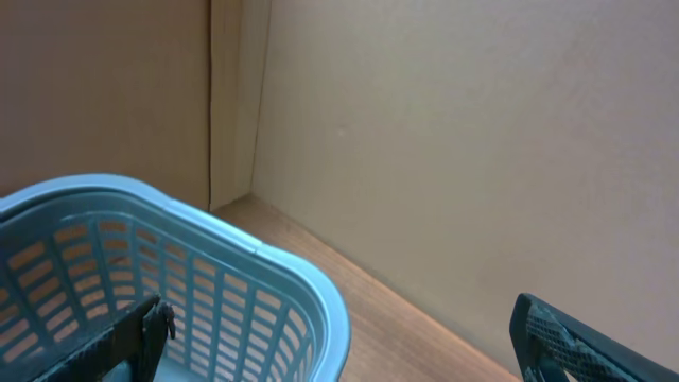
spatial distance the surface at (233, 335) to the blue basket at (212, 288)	2.2 inches
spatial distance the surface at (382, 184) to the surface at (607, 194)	12.2 inches
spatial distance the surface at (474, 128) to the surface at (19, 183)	22.7 inches
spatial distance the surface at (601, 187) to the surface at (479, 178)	5.6 inches
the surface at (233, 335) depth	14.2 inches
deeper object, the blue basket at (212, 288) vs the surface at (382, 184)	the surface at (382, 184)
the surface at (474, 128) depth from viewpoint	18.3 inches
